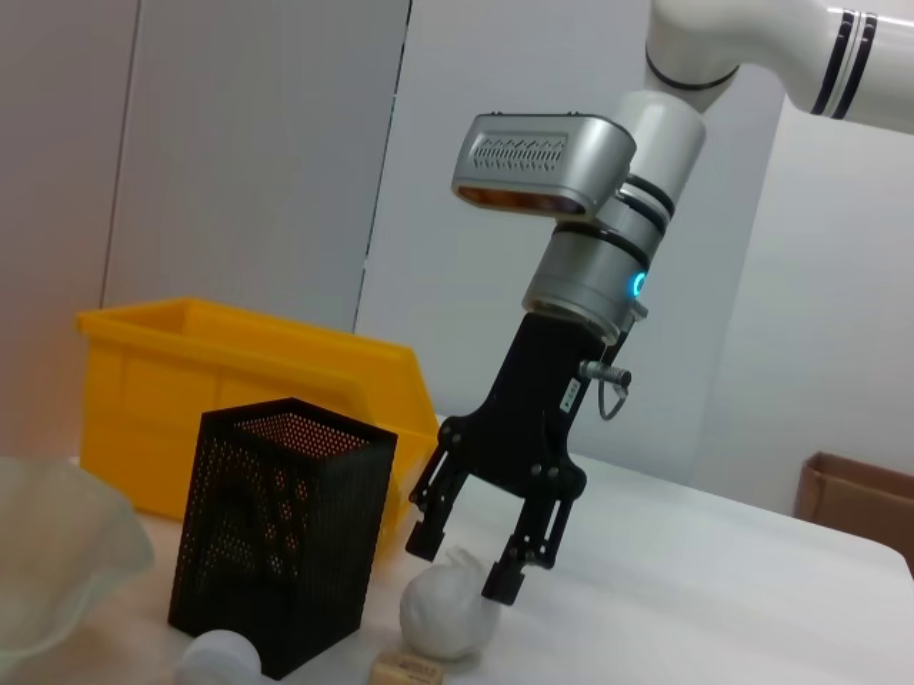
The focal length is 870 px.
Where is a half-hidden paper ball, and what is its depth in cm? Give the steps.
Location: (440, 612)
Edges: (420, 574), (480, 652)
Apparent span = √((480 - 420)² + (652 - 574)²) = 98 px
Real span ≈ 5.0 cm
Distance from the camera = focal length × real span / apparent span = 870 × 5.0 / 98 = 44.4 cm
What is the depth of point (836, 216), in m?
2.323
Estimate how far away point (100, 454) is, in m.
0.557
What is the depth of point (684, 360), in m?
0.909
